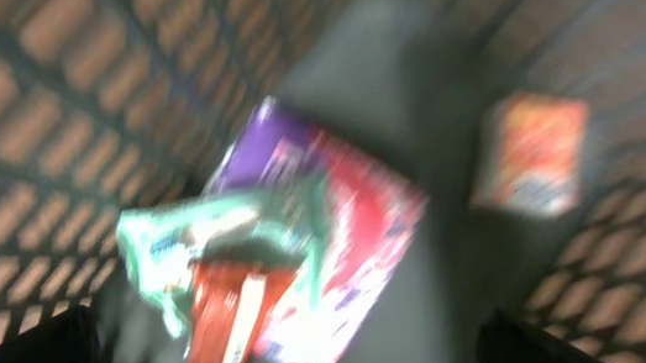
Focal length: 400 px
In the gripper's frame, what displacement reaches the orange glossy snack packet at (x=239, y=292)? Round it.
Move 0.02 meters to the left, 0.05 meters down and 0.08 meters forward.
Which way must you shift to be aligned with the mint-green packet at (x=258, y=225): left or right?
I'm going with left.
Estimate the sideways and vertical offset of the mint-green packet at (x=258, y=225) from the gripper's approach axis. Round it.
The in-plane displacement from the gripper axis to the mint-green packet at (x=258, y=225) amounts to 0.01 meters to the left and 0.03 meters down.
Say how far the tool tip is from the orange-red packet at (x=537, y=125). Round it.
0.25 meters away.
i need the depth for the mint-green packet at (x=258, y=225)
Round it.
Looks like 0.20 meters.
